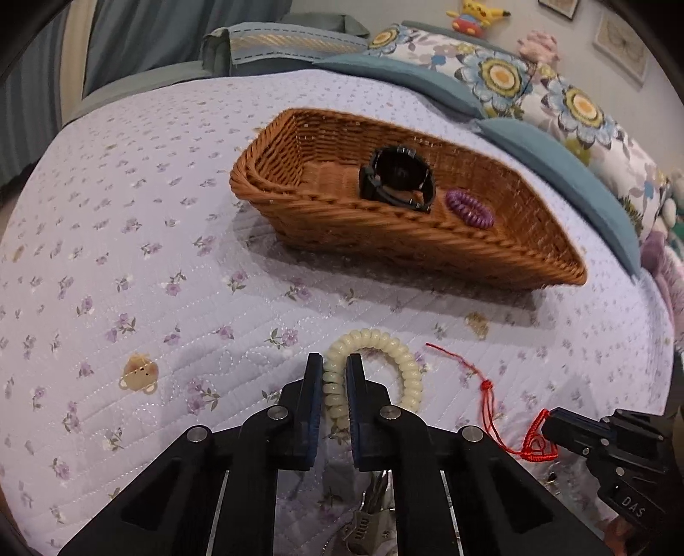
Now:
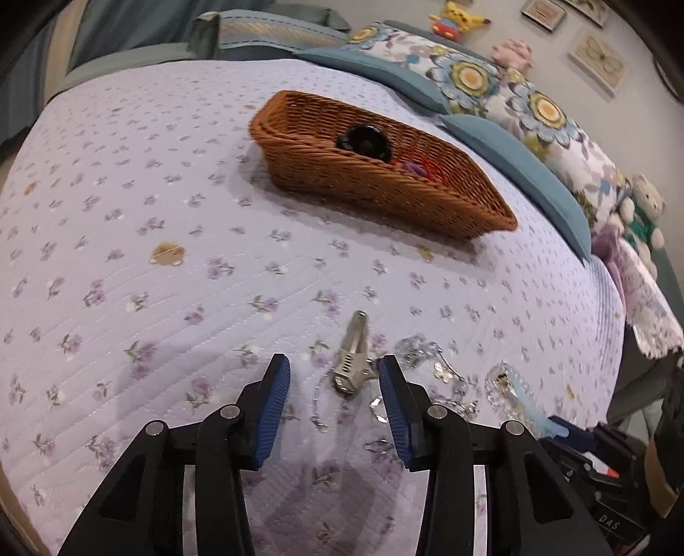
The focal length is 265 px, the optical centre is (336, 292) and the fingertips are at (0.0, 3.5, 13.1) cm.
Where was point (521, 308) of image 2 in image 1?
[581, 374]
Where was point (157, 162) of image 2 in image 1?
[136, 222]
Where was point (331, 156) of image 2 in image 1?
[348, 216]
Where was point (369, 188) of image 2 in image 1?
[406, 246]
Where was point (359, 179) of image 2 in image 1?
[391, 239]
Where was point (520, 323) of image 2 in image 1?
[579, 397]
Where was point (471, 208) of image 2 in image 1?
[537, 267]
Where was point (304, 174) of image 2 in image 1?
[316, 234]
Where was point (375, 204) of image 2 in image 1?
[415, 262]
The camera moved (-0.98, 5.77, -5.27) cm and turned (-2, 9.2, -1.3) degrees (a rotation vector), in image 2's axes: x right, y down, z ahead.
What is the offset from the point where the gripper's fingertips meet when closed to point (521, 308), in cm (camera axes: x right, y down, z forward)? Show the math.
Match in image 1: (581, 374)
Lens distortion: too large to triangulate
Estimated depth: about 25.1 cm
Right of the camera: about 21.4 cm
Down from the camera: about 1.9 cm
Offset = (right, down, depth) - fingertips = (21.4, 1.9, 25.1) - (0.0, 3.5, 13.1) = (21.4, -1.6, 12.0) cm
Between the fingers? no
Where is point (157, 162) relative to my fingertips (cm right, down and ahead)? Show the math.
Match in image 1: (136, 222)
Lens distortion: noticeable, but triangulation still works here
Corrected for the turn = (136, 222) rotated by (2, -9.2, 1.3) degrees = (58, 194)
Disparity in x = 58 - 157 = -99 px
Pixels from centre = 58 - 336 = -278 px
Depth = (focal length * move right - pixels from centre * move ahead) / disparity = (265 * (-0.98) - (-278) * (-5.27)) / (-99) = (-259.7 - 1465.06) / (-99) = -1724.76 / (-99) = 17.4 cm
Right of the camera: about -16.0 cm
Down from the camera: about -11.6 cm
Offset = (right, down, depth) - fingertips = (-16.0, -11.6, 17.4) - (0.0, 3.5, 13.1) = (-16.0, -15.1, 4.3) cm
Between the fingers? no
